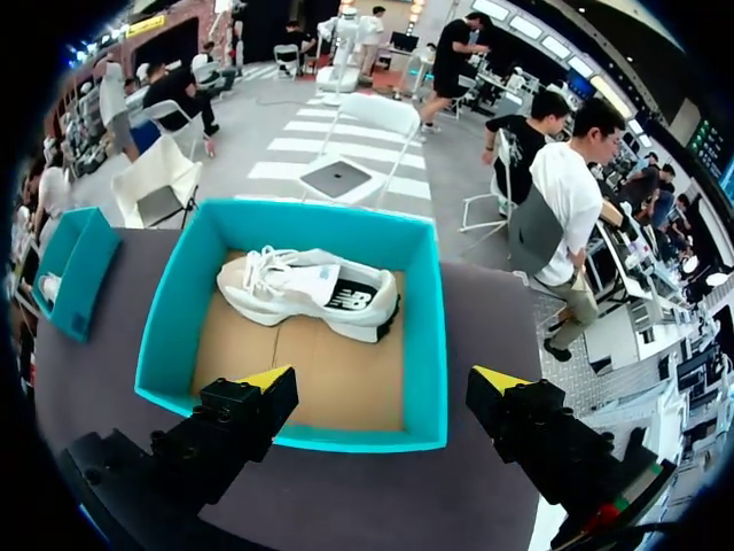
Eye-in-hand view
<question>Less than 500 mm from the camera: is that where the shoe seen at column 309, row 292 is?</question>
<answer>Yes</answer>
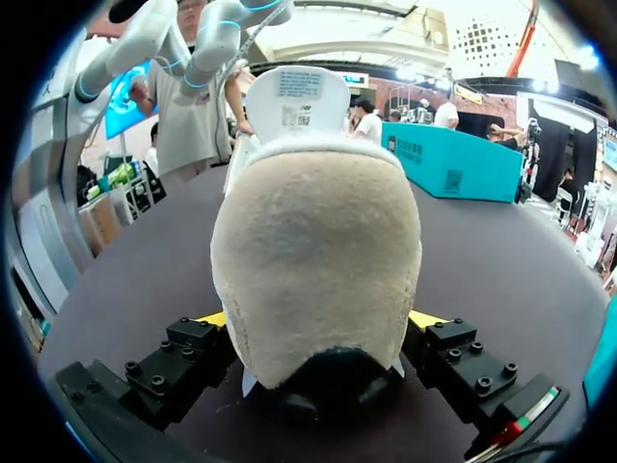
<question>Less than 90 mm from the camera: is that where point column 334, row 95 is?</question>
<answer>No</answer>
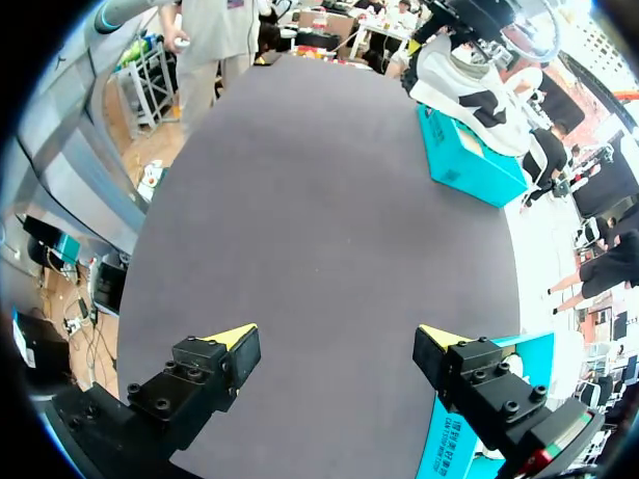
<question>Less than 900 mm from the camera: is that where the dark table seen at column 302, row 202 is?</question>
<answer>Yes</answer>
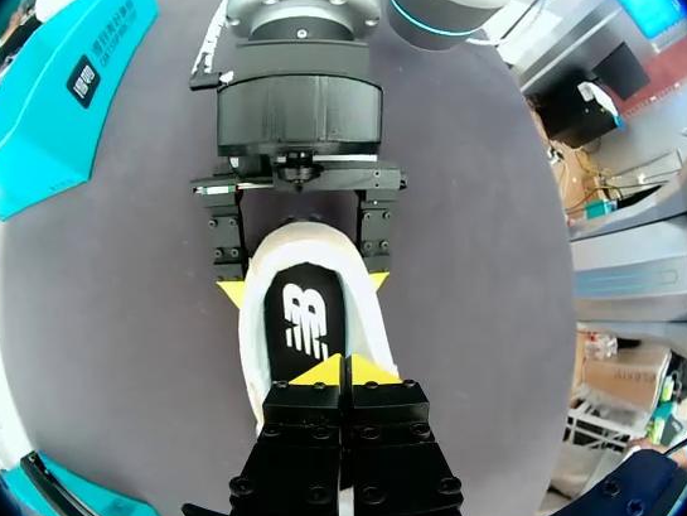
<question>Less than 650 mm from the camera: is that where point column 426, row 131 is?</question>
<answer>Yes</answer>
